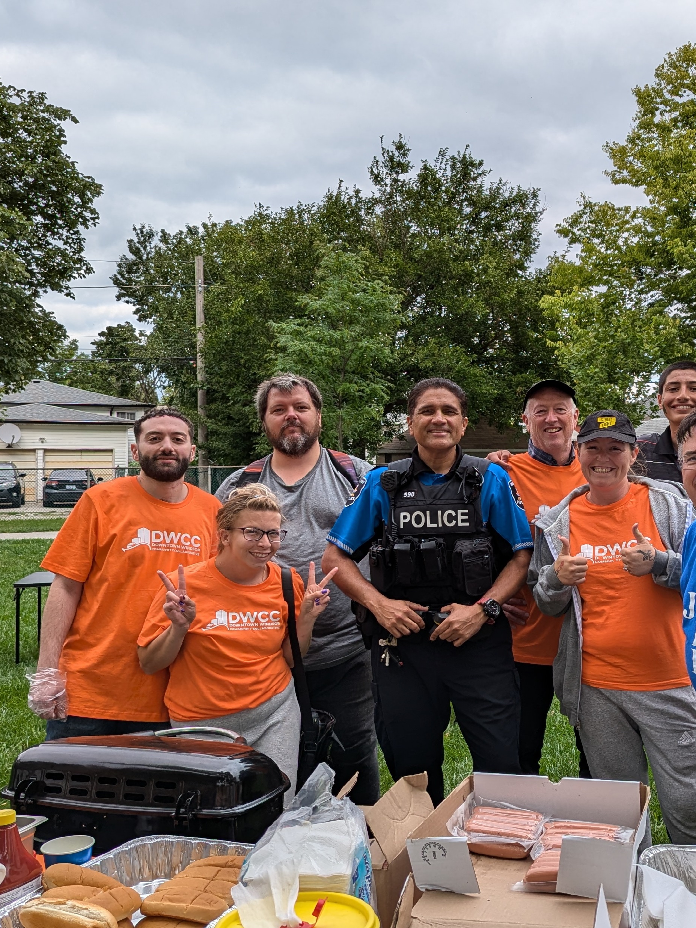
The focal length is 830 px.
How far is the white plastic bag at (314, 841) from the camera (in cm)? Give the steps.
Edges: (320, 764), (320, 891)
True size ~ 26.9 cm
Size in pixels = 891 - 764 = 127 px
Depth = focal length * true size / size in pixels = 830 * 26.9 / 127 = 175.8 cm
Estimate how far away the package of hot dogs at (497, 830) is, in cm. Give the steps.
Edges: (448, 824), (540, 849)
True size ~ 24.4 cm
Size in pixels = sqrt((540 - 448)**2 + (849 - 824)**2) = 95 px
Depth = focal length * true size / size in pixels = 830 * 24.4 / 95 = 213.2 cm
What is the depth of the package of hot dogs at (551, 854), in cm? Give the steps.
Edges: (514, 889), (612, 824)
True size ~ 28.6 cm
Size in pixels = sqrt((612 - 514)**2 + (889 - 824)**2) = 118 px
Depth = focal length * true size / size in pixels = 830 * 28.6 / 118 = 201.2 cm
